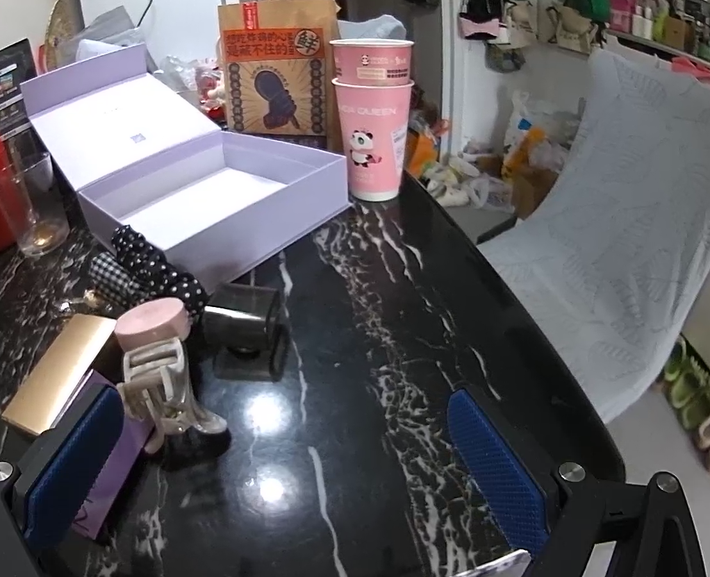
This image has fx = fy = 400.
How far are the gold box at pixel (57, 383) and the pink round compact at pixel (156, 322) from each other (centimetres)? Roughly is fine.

Just about 8 centimeters.

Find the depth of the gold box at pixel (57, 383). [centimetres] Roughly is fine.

I'd say 18 centimeters.

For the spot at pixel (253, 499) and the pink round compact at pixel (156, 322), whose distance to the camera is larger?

That would be the pink round compact at pixel (156, 322).

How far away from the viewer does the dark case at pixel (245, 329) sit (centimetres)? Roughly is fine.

That's 25 centimeters.

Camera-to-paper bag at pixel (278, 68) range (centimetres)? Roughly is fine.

The camera is 44 centimeters from the paper bag at pixel (278, 68).

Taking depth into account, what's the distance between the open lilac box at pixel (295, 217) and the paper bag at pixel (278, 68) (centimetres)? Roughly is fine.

22 centimeters

